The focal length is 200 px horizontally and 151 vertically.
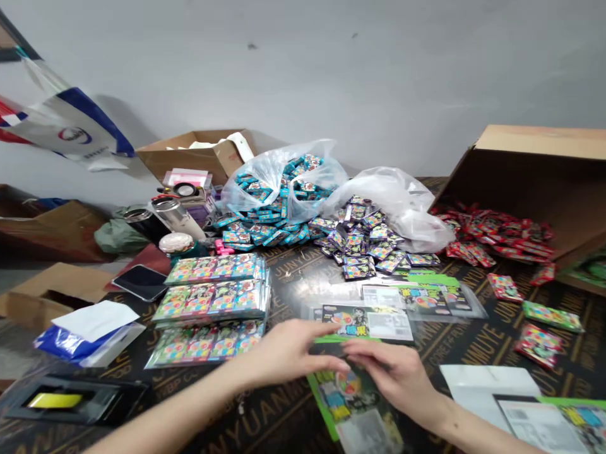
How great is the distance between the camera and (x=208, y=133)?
3.037 feet

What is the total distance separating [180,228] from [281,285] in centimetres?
36.2

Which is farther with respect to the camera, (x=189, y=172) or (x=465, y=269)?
(x=189, y=172)

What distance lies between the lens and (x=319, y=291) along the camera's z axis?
50.3cm

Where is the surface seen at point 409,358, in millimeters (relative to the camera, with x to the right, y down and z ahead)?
(123, 202, 227)

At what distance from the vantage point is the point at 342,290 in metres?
0.506

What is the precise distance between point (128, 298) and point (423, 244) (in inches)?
32.99

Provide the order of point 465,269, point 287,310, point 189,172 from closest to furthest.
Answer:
point 287,310 < point 465,269 < point 189,172

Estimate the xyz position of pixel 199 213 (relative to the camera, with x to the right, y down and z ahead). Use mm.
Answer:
(-341, -60, 669)

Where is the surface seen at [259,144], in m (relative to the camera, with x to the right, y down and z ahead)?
(-0.209, -0.540, 0.975)

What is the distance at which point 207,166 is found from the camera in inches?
27.04

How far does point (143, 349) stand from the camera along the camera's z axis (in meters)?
0.425

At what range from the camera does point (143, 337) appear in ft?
1.467

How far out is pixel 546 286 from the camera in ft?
1.607

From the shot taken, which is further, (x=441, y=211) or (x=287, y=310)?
(x=441, y=211)

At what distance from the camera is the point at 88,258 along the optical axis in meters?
1.616

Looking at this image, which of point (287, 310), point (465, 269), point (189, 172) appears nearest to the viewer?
point (287, 310)

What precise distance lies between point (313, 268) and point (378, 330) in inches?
9.39

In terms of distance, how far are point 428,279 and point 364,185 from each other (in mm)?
381

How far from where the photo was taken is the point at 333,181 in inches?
25.33

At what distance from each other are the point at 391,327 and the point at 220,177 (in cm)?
76.6

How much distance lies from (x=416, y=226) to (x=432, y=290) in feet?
0.722
